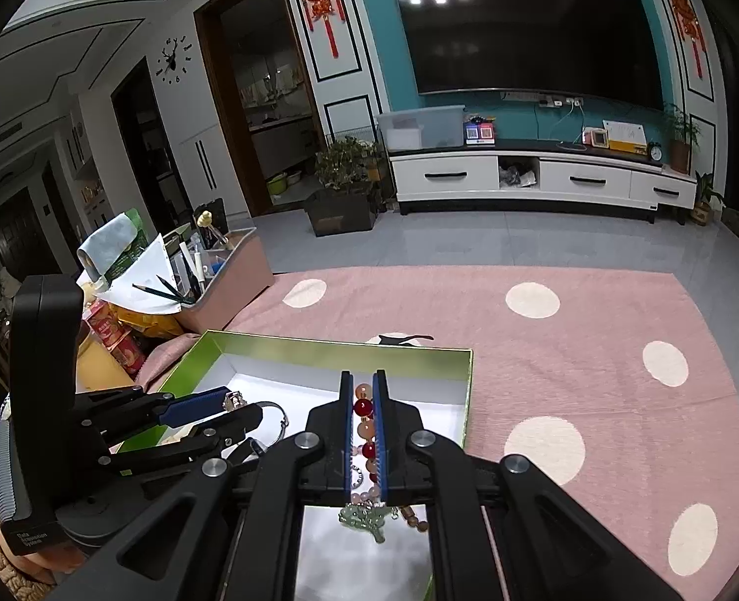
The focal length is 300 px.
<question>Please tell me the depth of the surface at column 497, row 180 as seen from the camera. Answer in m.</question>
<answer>I'd say 1.456 m.</answer>
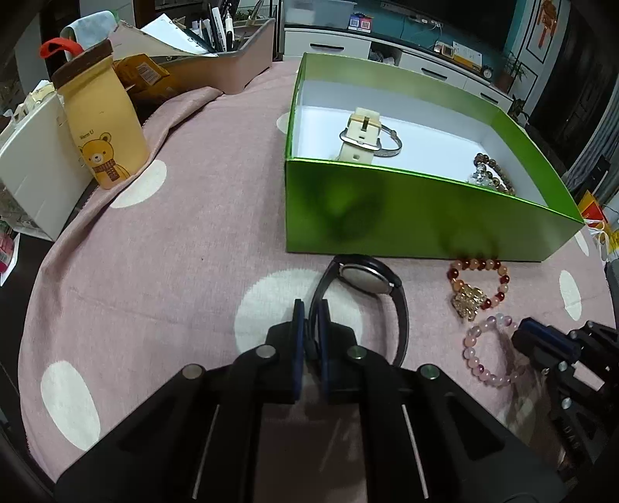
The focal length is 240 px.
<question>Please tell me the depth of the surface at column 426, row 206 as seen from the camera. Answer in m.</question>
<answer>I'd say 0.106 m.</answer>
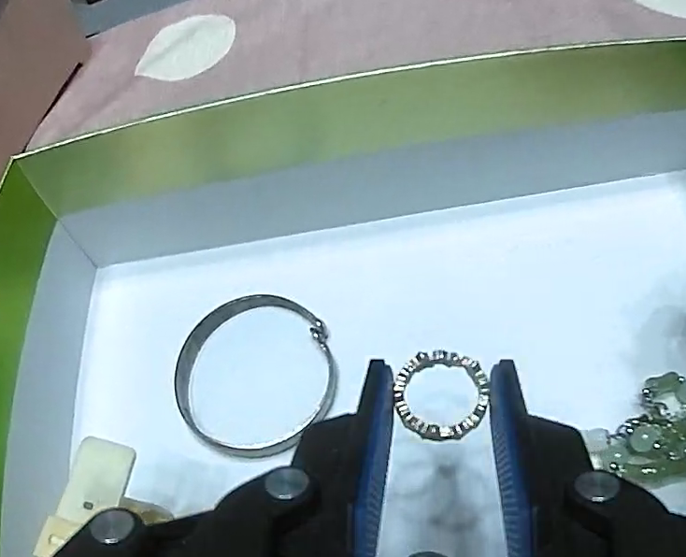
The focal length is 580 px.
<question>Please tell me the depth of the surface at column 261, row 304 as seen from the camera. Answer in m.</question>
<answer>I'd say 0.216 m.</answer>
